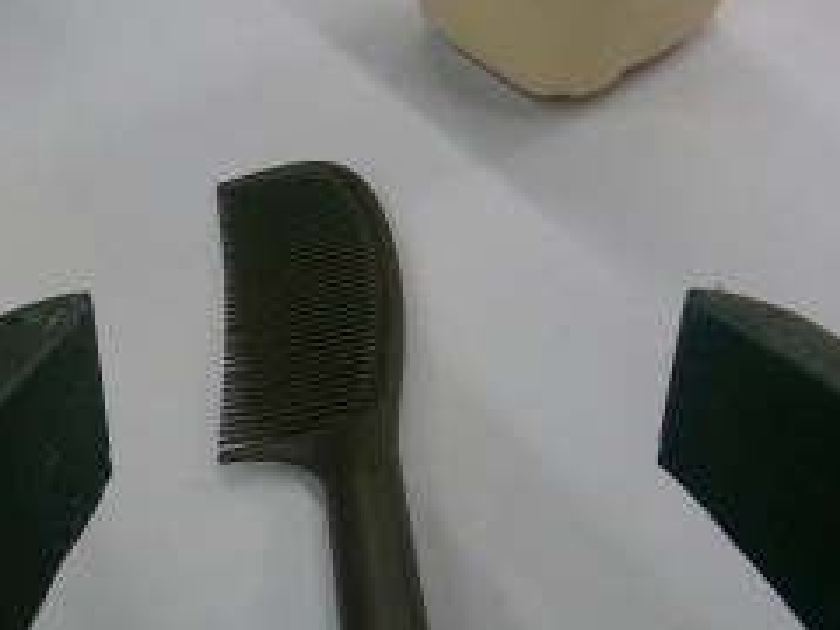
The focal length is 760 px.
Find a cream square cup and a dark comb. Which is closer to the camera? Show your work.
Cream square cup: pixel (579, 5), depth ≈ 21.5 cm
Dark comb: pixel (327, 393), depth ≈ 19.1 cm
Comparison: 19.1 < 21.5
Answer: dark comb
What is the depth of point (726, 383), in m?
0.09
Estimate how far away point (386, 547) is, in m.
0.16
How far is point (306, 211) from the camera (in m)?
0.23
